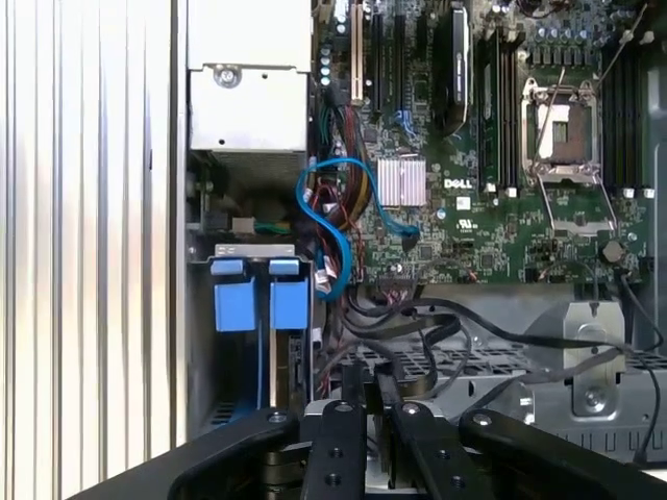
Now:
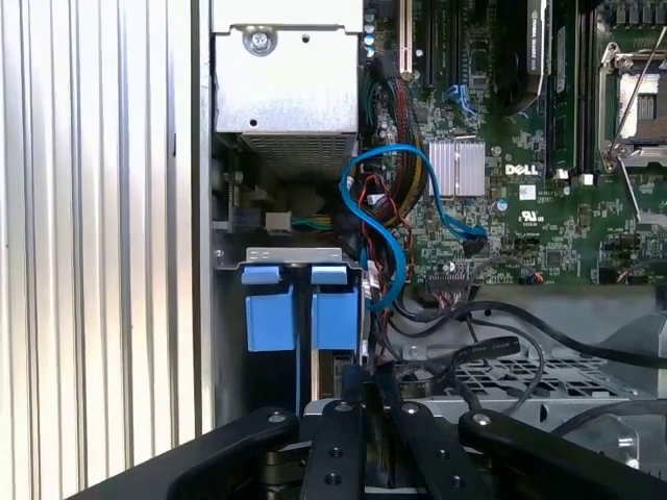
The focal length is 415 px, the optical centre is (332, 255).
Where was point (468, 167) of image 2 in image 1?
[411, 181]
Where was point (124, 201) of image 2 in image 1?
[103, 209]
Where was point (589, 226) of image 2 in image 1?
[516, 233]
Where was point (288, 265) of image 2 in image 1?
[250, 259]
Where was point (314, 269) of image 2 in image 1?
[271, 262]
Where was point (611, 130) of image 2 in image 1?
[532, 151]
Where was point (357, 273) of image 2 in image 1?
[307, 265]
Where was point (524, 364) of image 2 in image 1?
[463, 352]
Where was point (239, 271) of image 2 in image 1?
[208, 264]
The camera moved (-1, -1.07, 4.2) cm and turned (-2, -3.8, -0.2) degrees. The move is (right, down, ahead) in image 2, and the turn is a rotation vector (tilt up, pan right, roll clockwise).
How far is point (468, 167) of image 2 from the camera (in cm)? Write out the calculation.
In image 1: (411, 181)
Lens distortion: small
Without the rotation = (411, 181) rotated by (2, 3.8, 0.2) degrees = (441, 165)
Disparity in x = 441 - 468 = -27 px
Pixels from centre = 441 - 332 = 109 px
Depth = (focal length * move right - pixels from centre * move ahead) / disparity = (415 * (-1) - 109 * 4.2) / (-27) = (-415 - 457.8) / (-27) = -872.8 / (-27) = 32.3 cm
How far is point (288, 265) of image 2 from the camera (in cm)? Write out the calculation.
In image 1: (250, 259)
Lens distortion: small
Without the rotation = (250, 259) rotated by (2, 3.8, 0.2) degrees = (278, 244)
Disparity in y = 244 - 265 = -21 px
Pixels from centre = 244 - 255 = -11 px
Depth = (focal length * move down - pixels from centre * move ahead) / disparity = (415 * (-1.07) - (-11) * 4.2) / (-21) = (-444.05 - (-46.2)) / (-21) = -397.85 / (-21) = 18.9 cm
